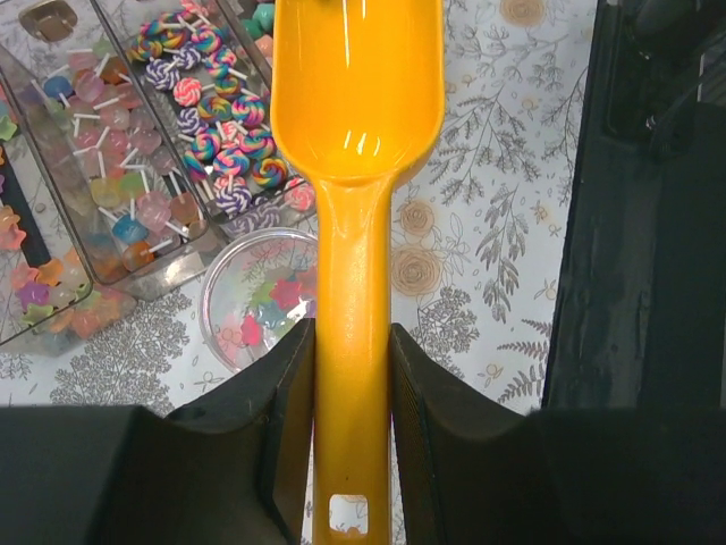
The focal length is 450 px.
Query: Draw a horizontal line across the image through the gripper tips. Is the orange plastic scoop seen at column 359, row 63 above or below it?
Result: Above.
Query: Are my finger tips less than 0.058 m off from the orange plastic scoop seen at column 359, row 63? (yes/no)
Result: No.
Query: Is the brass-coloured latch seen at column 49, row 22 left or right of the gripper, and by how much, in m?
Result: Left 0.236 m.
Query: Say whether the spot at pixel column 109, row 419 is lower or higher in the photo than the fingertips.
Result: Lower.
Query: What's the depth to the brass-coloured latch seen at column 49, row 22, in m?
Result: About 0.341 m.
